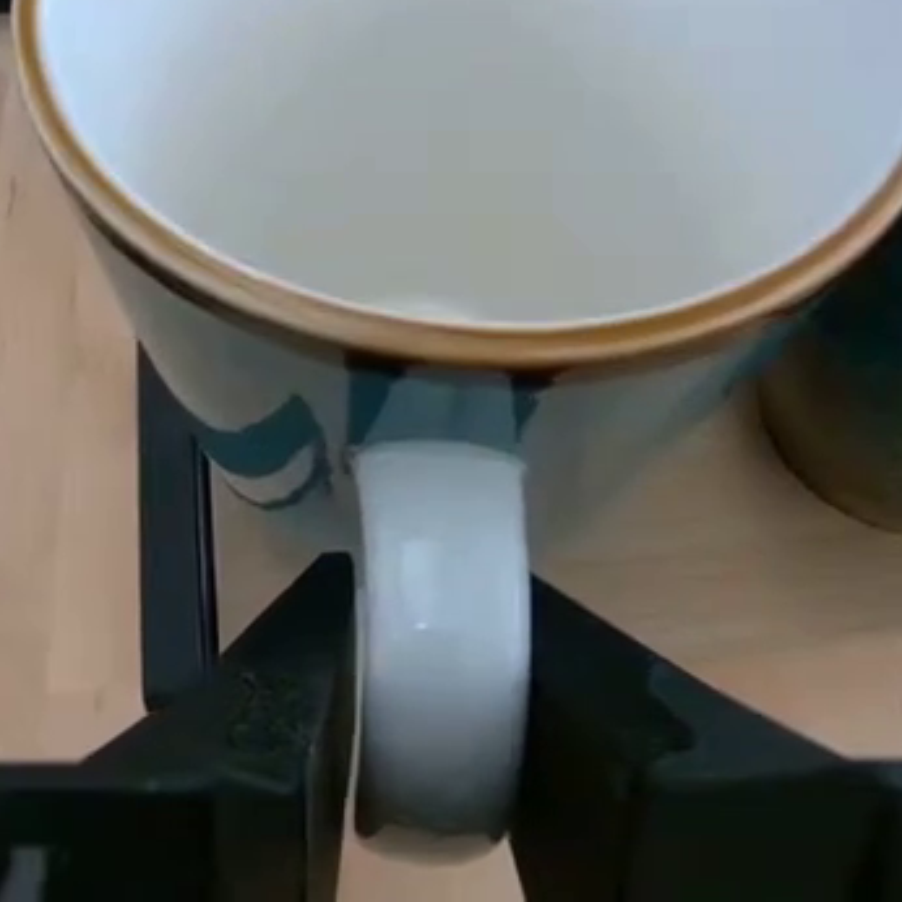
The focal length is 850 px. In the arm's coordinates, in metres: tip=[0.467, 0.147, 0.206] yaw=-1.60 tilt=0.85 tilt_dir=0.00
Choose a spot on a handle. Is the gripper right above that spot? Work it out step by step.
Handle: at (444, 559)
Spot straight below the gripper: (427, 581)
Error right in the image ≈ -0.001 m
Error up in the image ≈ -0.008 m (as if seen from straight overhead; perspective puts the point's pixel above the landing spot)
Image right, in the arm's axes = (cos(yaw), sin(yaw)) = (cos(-1.60), sin(-1.60)) = (-0.029, -1.000)
Image up, in the arm's axes = (-sin(yaw), cos(yaw)) = (1.000, -0.029)
Move = error right × image right + error up × image up = -0.001 × (-0.029, -1.000) + (-0.008) × (1.000, -0.029) = (-0.008, 0.001) m
Goal = tip + move = (0.467, 0.147) + (-0.008, 0.001) = (0.459, 0.148) m
Distance to move = √((-0.008)² + 0.001²) = 0.008 m
Lined up (within 0.02 m)? 0.008 < 0.02, so yes
